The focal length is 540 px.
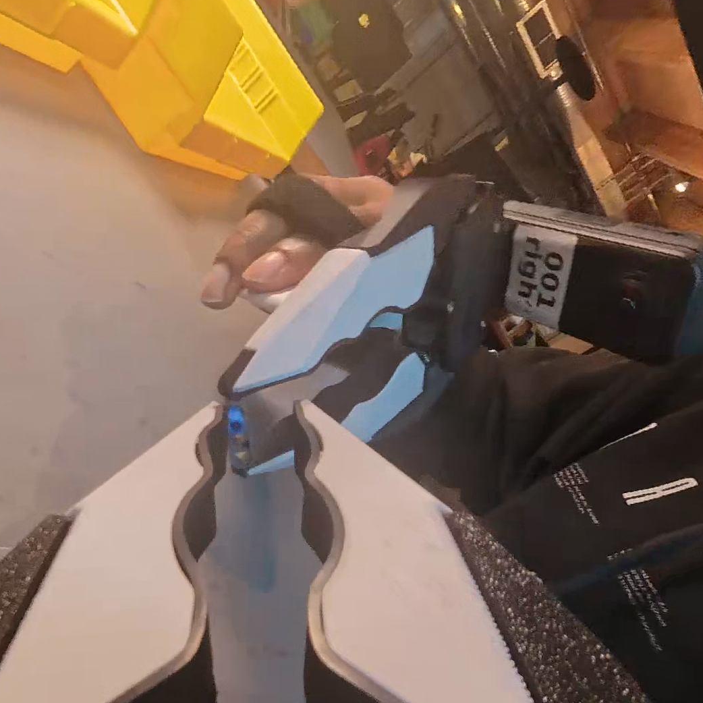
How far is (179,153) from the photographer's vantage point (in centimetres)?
43.6

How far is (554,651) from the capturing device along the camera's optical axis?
0.070 metres

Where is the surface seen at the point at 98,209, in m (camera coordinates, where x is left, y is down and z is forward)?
(0.140, -0.073, 0.299)

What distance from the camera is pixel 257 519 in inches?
9.74

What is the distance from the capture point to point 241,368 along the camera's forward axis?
0.157 m

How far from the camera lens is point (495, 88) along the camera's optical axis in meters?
5.786

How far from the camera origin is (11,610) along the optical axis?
0.211 feet

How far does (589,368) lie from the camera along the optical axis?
428mm

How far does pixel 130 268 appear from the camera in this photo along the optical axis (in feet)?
0.955

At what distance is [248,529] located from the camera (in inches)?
9.30

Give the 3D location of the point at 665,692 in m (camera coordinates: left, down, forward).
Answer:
(-0.130, 0.146, 0.225)
